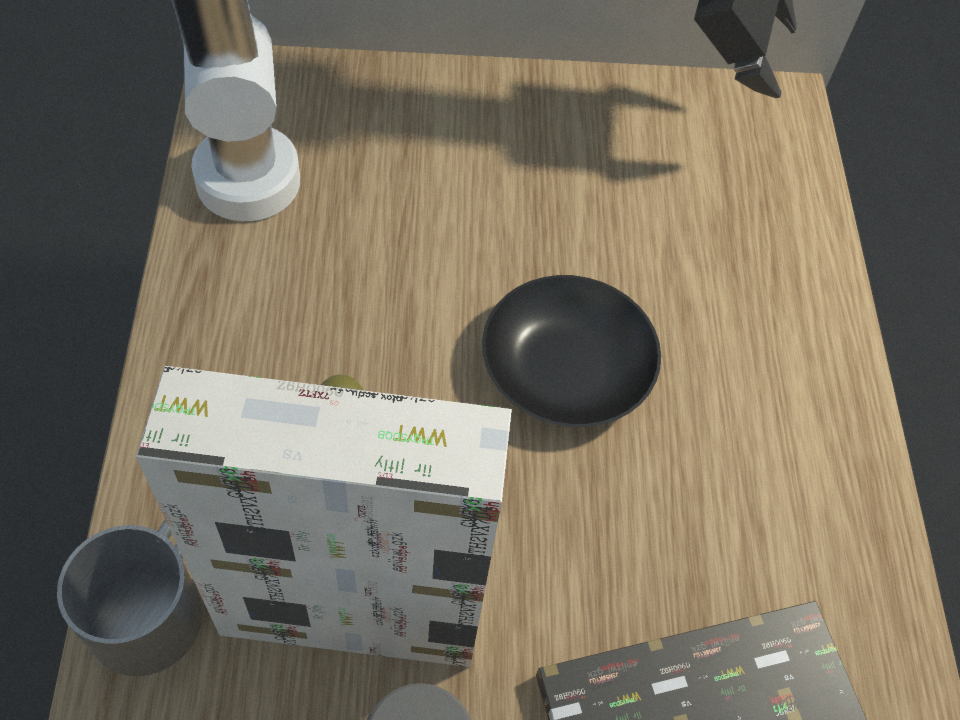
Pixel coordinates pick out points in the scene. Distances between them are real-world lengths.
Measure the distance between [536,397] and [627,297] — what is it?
4.83 inches

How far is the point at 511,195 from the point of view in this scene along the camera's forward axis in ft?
3.397

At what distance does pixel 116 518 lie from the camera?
838mm

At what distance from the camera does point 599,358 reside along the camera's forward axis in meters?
0.939

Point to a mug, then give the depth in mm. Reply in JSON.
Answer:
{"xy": [131, 599], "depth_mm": 801}

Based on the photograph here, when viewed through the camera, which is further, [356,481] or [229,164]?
[229,164]

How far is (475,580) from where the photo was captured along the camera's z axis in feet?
2.103

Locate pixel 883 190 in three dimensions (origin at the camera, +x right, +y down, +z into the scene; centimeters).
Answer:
(75.7, -31.8, 201.6)

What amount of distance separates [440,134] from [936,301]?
46.32 inches

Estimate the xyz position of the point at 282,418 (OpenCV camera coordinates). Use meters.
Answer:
(-0.103, 0.031, 0.561)

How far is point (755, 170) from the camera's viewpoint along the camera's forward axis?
1.072 metres

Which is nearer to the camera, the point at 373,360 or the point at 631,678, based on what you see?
the point at 631,678

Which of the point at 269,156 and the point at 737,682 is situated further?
the point at 269,156

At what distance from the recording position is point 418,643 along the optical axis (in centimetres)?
75.8

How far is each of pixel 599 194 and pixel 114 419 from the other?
0.493m

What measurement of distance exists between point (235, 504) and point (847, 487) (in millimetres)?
536

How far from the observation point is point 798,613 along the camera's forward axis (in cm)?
81.0

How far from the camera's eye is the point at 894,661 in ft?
2.678
